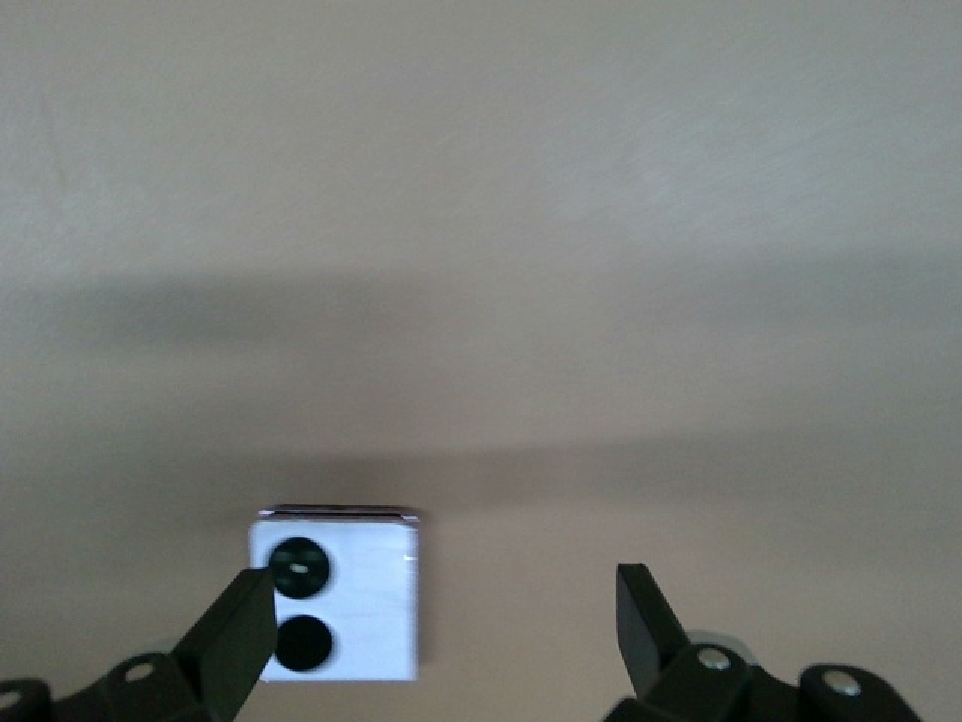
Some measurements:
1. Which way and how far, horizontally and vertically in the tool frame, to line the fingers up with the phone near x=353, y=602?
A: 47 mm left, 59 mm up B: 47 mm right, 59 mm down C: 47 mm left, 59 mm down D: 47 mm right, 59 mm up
C: 47 mm left, 59 mm down
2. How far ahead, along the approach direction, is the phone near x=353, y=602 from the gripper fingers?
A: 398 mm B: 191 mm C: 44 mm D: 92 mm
D: 92 mm
